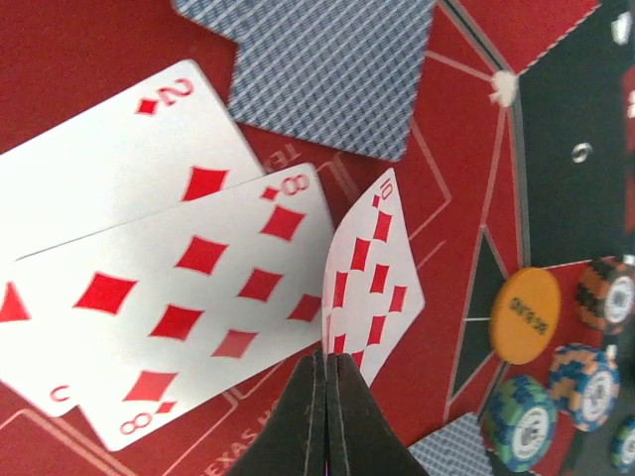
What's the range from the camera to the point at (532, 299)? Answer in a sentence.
Relative to the camera, the point at (532, 299) sits at a depth of 7 in.
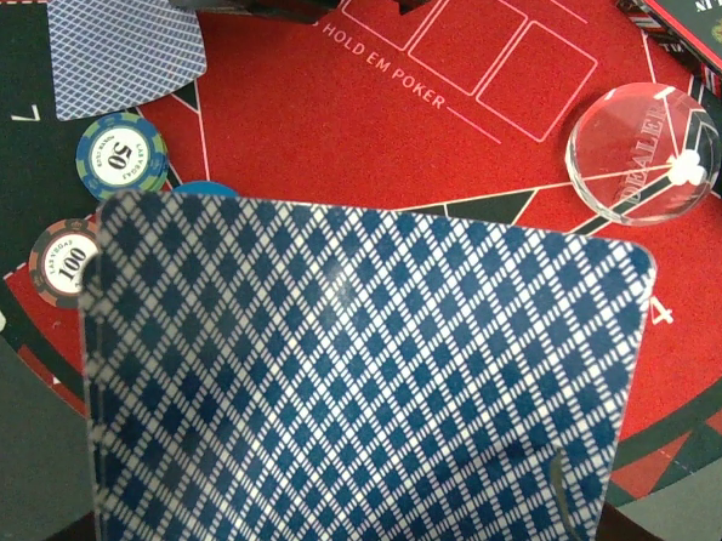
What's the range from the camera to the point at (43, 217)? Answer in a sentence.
Relative to the camera, the point at (43, 217) sits at a depth of 9 in.
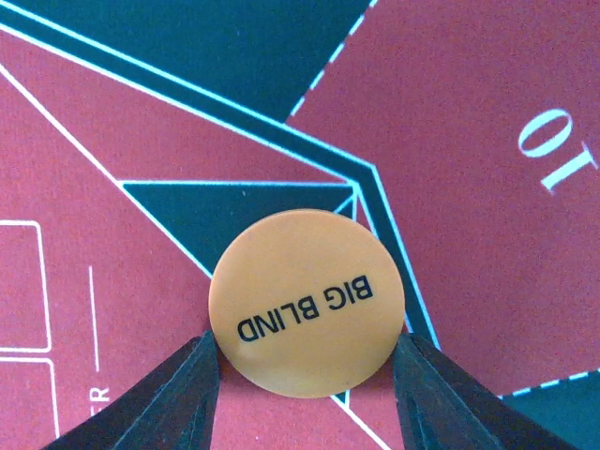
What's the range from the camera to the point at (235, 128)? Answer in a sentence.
Relative to the camera, the point at (235, 128) sits at a depth of 3 in.
